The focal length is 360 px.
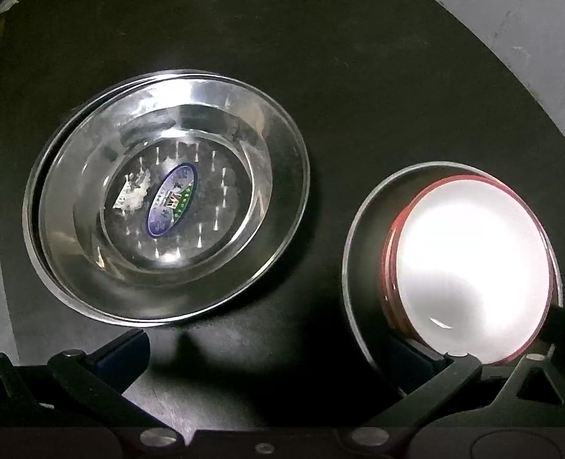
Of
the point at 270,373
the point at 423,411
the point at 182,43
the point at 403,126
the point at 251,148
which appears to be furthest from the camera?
the point at 182,43

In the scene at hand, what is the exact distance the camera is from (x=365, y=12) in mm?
310

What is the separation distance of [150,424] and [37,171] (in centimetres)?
19.7

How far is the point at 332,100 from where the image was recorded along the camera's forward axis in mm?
256

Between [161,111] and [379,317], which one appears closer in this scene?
[379,317]

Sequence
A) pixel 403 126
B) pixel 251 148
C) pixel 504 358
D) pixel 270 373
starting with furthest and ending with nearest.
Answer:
pixel 403 126, pixel 251 148, pixel 270 373, pixel 504 358

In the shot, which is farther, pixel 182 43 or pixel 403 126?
pixel 182 43

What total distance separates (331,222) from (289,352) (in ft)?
0.264

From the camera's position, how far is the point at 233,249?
0.627ft

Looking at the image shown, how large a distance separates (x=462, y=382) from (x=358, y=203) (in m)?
0.157

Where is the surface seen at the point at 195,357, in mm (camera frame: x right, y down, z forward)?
(-46, 69, 182)

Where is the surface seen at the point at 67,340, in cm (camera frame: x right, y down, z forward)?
(-12.8, 6.5, 17.9)

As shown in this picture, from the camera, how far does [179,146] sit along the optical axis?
0.724ft

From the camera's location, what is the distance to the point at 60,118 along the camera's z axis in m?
0.242

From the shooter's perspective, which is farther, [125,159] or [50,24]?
[50,24]

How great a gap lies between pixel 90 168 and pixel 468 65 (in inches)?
13.37

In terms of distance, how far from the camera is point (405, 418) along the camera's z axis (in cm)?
6.4

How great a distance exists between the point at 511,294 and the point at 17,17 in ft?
1.876

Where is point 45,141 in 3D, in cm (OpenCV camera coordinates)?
(-18.6, -7.2, 23.3)

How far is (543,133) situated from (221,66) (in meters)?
0.299

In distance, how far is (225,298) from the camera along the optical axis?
16.4 centimetres

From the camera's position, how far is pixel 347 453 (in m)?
0.053

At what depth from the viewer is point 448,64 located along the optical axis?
28.7 centimetres
